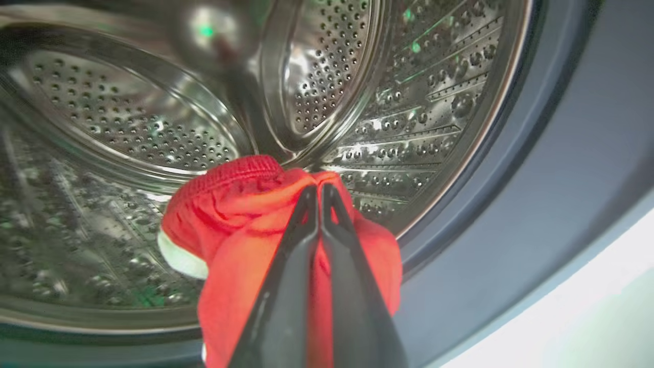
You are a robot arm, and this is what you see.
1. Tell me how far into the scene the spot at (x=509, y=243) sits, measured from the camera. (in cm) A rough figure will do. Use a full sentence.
The camera is separated from the spot at (x=509, y=243) by 16 centimetres.
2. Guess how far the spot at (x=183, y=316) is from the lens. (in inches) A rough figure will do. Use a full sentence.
The spot at (x=183, y=316) has a depth from the camera of 7 inches.
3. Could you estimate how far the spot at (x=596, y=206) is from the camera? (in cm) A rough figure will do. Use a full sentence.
The depth of the spot at (x=596, y=206) is 12 centimetres.
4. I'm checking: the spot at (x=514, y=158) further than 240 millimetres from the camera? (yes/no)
No
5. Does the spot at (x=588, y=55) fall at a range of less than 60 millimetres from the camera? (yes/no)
No
